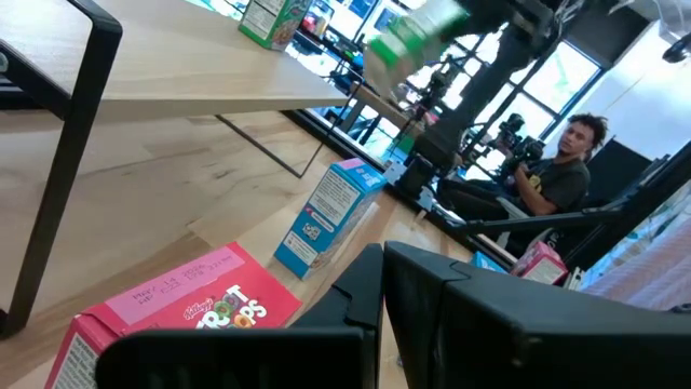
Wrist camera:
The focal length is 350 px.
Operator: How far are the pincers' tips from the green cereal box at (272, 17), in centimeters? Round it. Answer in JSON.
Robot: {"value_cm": 41}
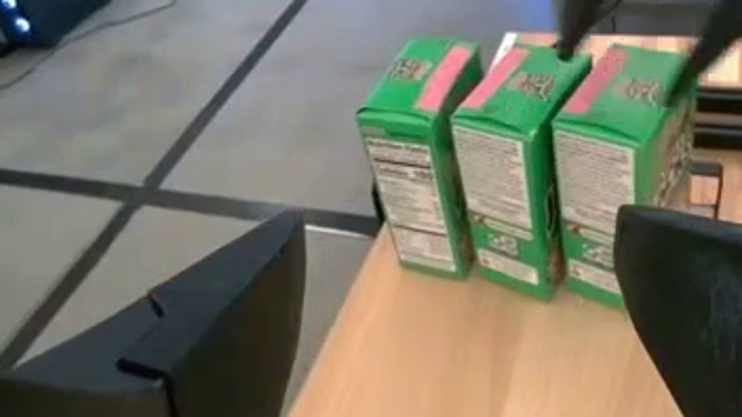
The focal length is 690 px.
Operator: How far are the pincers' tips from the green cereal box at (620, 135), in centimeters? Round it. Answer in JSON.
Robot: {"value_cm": 20}
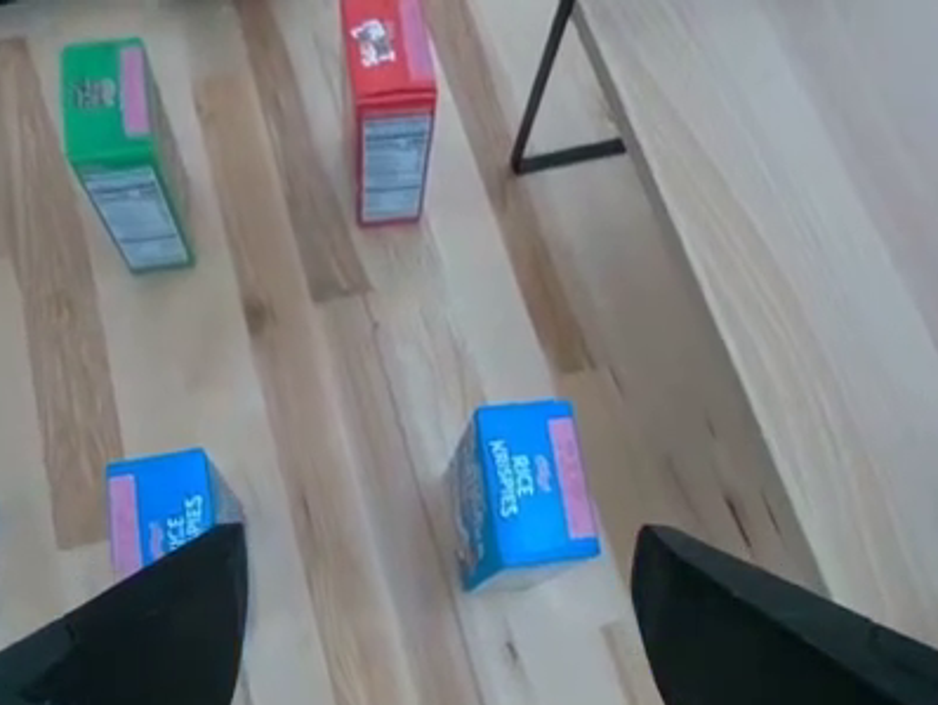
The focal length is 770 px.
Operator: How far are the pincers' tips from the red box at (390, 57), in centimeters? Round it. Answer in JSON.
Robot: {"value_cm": 35}
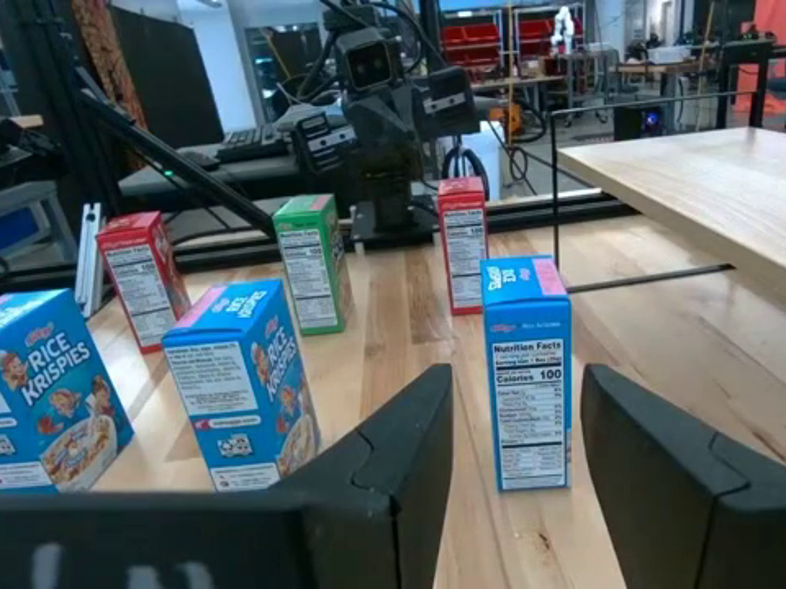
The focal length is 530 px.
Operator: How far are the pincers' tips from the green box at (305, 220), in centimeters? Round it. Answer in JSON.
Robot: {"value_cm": 41}
